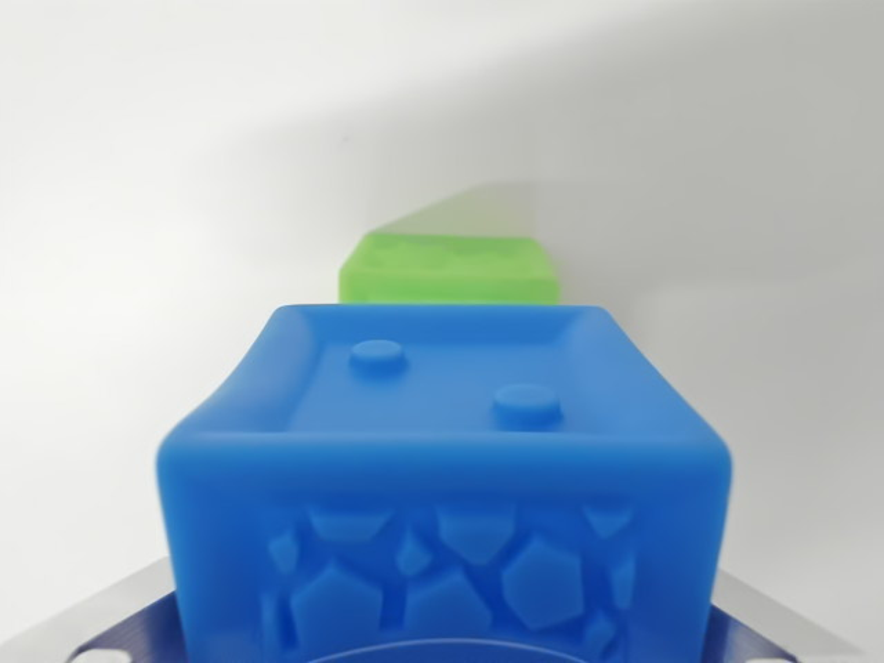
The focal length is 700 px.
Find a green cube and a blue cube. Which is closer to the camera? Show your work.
Green cube: at (391, 268), depth ≈ 17.3 cm
Blue cube: at (412, 475), depth ≈ 6.9 cm
Compare the depths: 6.9 < 17.3
Answer: blue cube
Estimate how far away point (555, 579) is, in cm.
7.3
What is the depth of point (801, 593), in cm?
25.5
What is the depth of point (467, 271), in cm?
17.7
